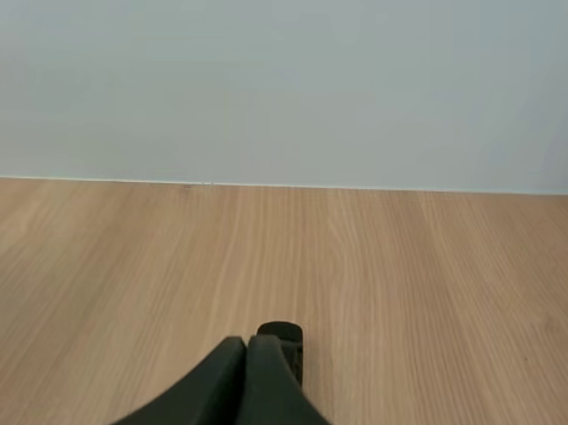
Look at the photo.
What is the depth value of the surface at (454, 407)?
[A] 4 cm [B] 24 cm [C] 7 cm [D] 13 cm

[B]

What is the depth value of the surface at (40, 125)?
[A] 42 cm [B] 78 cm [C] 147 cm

[A]

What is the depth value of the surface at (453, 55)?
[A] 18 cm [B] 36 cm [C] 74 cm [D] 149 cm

[B]

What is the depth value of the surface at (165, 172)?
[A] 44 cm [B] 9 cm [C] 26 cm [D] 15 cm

[A]

